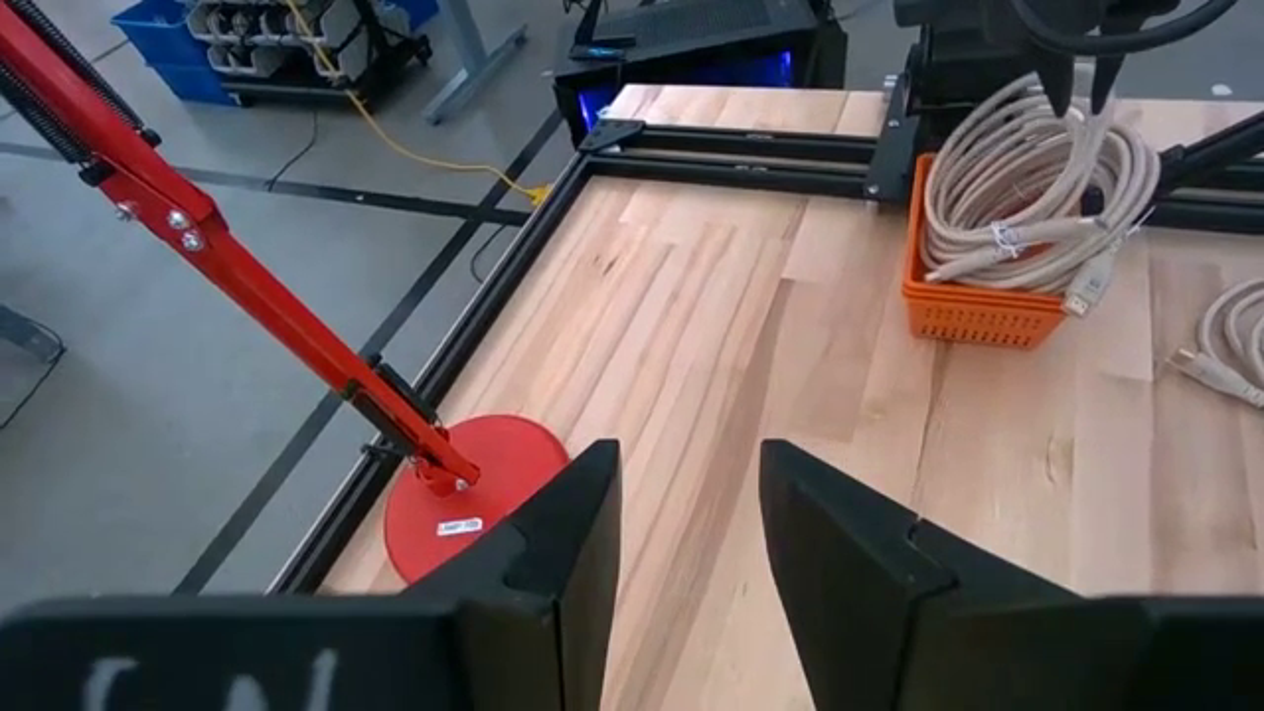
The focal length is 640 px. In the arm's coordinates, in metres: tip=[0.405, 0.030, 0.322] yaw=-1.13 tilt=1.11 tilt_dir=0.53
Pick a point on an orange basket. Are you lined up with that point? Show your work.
Orange basket: pixel (968, 315)
Spot straight below the gripper: below the picture
Offset right in the picture ~ 0.187 m
Offset up in the picture ~ 0.279 m
Picture right, in the arm's axes = (cos(yaw), sin(yaw)) = (cos(-1.13), sin(-1.13)) = (0.427, -0.904)
Picture up, in the arm's axes = (-sin(yaw), cos(yaw)) = (0.904, 0.427)
Move = offset right * picture right + offset up * picture up = 0.187 * (0.427, -0.904) + 0.279 * (0.904, 0.427) = (0.332, -0.050) m
Goal = tip + move = (0.405, 0.030) + (0.332, -0.050) = (0.737, -0.020) m
Length of the move = sqrt(0.332**2 + (-0.050)**2) = 0.336 m
Lined up (within 0.02 m)? 0.336 >= 0.02, so no
